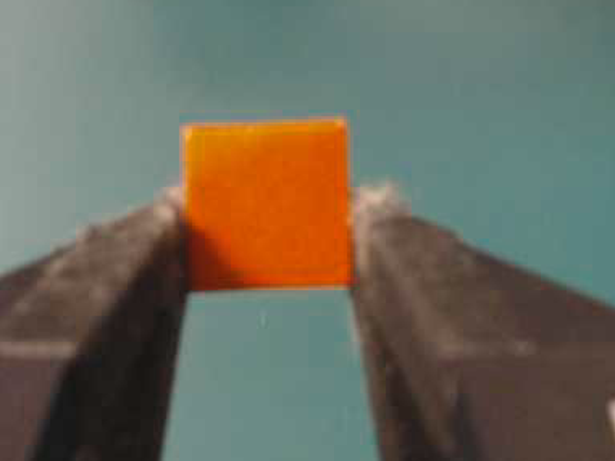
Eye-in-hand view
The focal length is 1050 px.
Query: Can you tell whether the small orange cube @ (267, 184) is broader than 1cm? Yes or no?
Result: yes
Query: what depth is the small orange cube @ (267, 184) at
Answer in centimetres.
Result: 16cm
